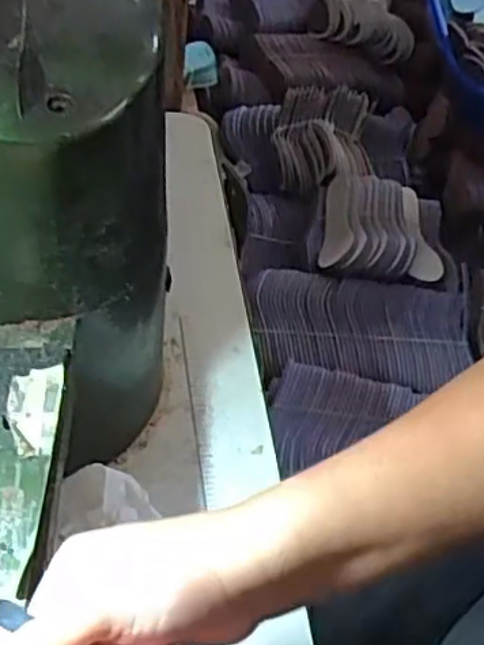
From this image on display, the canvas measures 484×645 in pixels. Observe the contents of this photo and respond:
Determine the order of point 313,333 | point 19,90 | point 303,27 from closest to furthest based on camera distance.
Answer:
point 19,90
point 313,333
point 303,27

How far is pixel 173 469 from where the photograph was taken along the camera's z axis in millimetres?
607

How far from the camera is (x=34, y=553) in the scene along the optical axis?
0.36 meters

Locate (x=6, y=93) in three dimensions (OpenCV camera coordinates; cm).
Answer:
(-11.2, -10.9, 36.0)

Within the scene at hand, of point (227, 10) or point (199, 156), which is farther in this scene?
point (227, 10)

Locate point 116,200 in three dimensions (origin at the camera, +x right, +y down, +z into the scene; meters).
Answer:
(-0.070, -0.068, 0.426)

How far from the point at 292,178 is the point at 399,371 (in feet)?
1.60

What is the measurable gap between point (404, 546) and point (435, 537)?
14 mm

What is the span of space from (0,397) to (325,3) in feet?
6.07

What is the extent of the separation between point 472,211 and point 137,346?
1.22 metres

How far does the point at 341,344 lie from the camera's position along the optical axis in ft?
4.39

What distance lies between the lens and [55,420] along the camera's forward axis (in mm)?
410

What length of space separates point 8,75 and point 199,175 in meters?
0.51

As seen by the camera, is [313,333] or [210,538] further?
[313,333]

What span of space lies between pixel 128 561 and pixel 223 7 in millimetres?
2074

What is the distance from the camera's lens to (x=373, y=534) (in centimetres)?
32.8

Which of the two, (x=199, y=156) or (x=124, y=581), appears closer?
(x=124, y=581)

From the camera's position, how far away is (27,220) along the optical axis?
39.6 cm

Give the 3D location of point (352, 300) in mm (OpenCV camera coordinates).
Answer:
(199, -38, 1412)

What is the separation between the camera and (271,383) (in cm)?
135.6

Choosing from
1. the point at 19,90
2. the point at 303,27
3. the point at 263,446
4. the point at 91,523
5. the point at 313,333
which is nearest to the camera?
the point at 19,90

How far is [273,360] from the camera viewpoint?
1.33 m

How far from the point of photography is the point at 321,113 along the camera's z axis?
1.60 m
